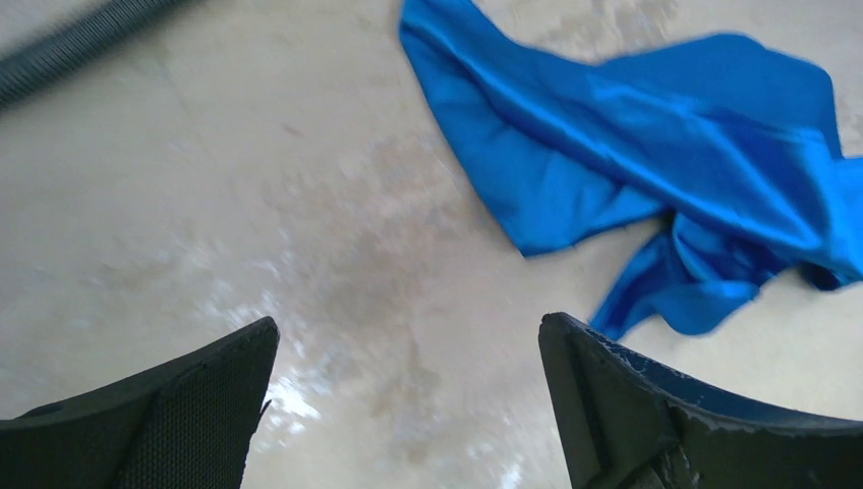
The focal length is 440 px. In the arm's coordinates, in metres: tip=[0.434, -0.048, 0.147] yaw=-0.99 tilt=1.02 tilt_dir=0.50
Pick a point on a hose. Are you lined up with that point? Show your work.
Hose: at (52, 56)
Going straight down, the gripper lands at: (396, 325)
Gap right in the image: about -0.197 m
Gap up in the image: about 0.147 m
Image right, in the arm's axes = (cos(yaw), sin(yaw)) = (cos(-0.99), sin(-0.99)) = (0.549, -0.836)
Image up, in the arm's axes = (-sin(yaw), cos(yaw)) = (0.836, 0.549)
Move = gap right * image right + gap up * image up = -0.197 * (0.549, -0.836) + 0.147 * (0.836, 0.549) = (0.015, 0.245) m
Target = tip + move = (0.434, -0.048) + (0.015, 0.245) = (0.449, 0.197) m
Length of the move = sqrt(0.015^2 + 0.245^2) = 0.245 m
Lined up (within 0.02 m)? 0.245 >= 0.02, so no
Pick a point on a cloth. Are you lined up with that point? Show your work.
Cloth: at (684, 132)
Going straight down, the gripper lands at: (396, 325)
Gap right in the image: about 0.182 m
Gap up in the image: about 0.123 m
Image right, in the arm's axes = (cos(yaw), sin(yaw)) = (cos(-0.99), sin(-0.99)) = (0.549, -0.836)
Image up, in the arm's axes = (-sin(yaw), cos(yaw)) = (0.836, 0.549)
Move = gap right * image right + gap up * image up = 0.182 * (0.549, -0.836) + 0.123 * (0.836, 0.549) = (0.203, -0.085) m
Target = tip + move = (0.434, -0.048) + (0.203, -0.085) = (0.637, -0.133) m
Length of the move = sqrt(0.203^2 + (-0.085)^2) = 0.220 m
Lined up (within 0.02 m)? 0.220 >= 0.02, so no
